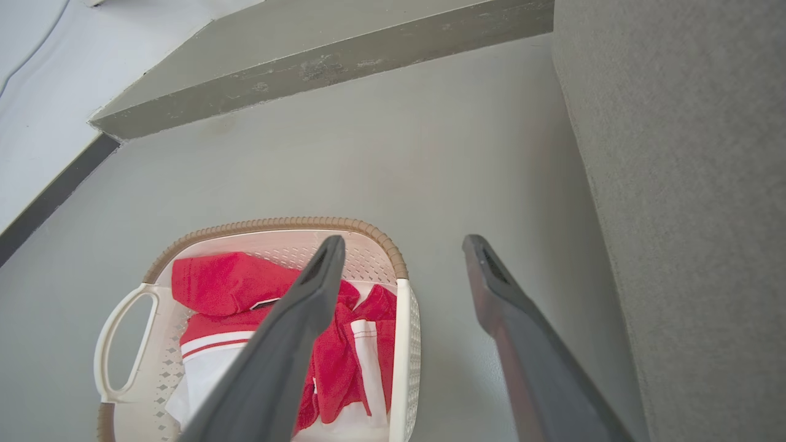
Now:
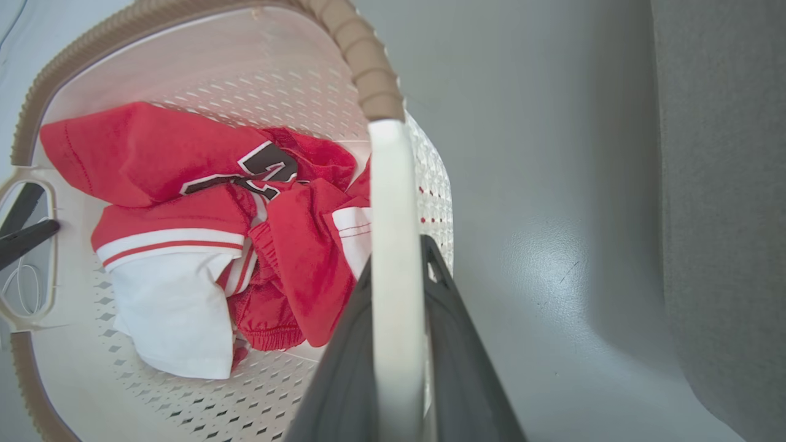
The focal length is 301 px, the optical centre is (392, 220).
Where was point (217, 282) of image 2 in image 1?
out of view
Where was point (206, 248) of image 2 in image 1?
out of view
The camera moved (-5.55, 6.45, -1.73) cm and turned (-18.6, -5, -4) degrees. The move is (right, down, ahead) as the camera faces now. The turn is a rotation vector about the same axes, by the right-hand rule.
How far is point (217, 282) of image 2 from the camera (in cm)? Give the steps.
In image 1: out of view, so can't triangulate
Estimated depth ≈ 19.2 cm
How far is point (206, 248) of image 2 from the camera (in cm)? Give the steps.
In image 1: out of view, so can't triangulate
Estimated depth ≈ 18.0 cm
